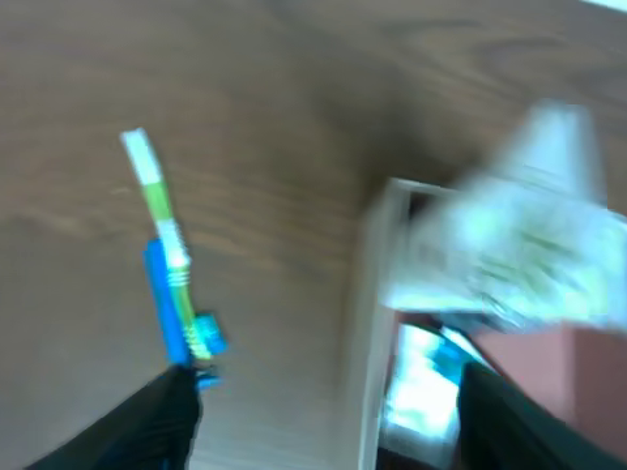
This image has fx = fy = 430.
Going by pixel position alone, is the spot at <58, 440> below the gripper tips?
yes
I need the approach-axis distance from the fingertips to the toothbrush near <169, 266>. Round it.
20 cm
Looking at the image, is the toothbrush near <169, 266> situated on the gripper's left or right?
left
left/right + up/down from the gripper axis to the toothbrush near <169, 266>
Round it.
11 cm left and 9 cm down
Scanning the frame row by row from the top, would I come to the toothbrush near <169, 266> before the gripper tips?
yes
